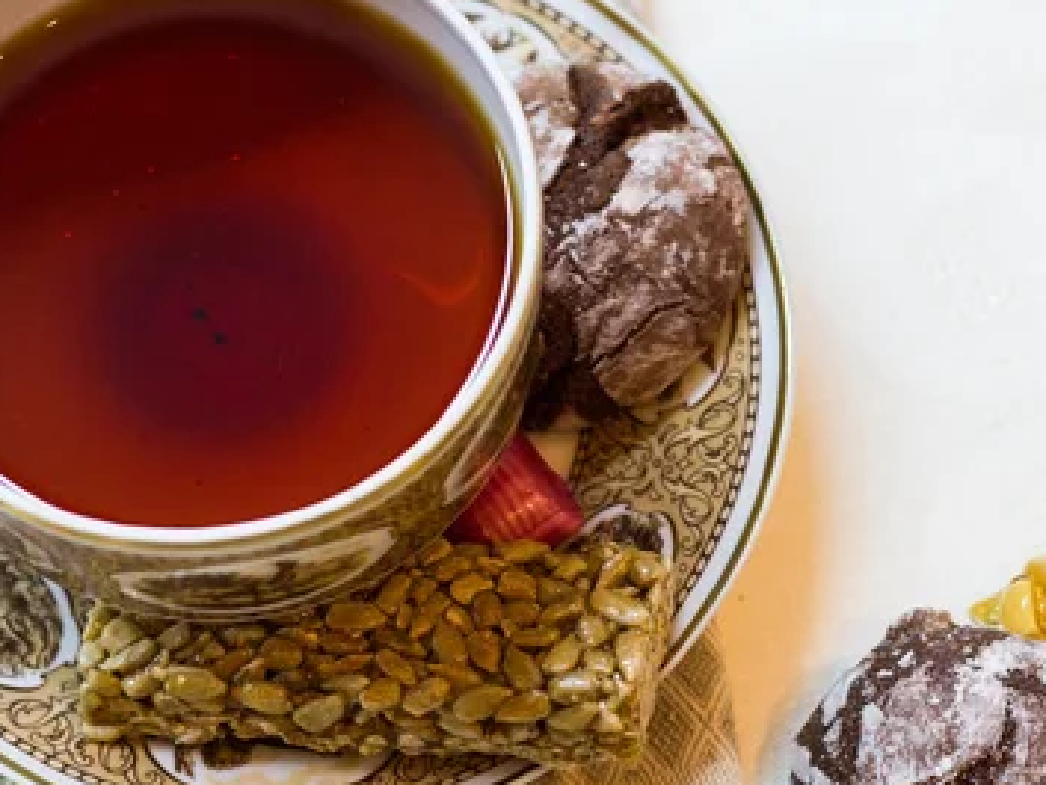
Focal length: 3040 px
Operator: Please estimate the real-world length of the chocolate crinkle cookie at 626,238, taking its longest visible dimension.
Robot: 2.0 inches or so.
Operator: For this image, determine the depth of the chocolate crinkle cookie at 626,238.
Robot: Looks like 18.0 inches.
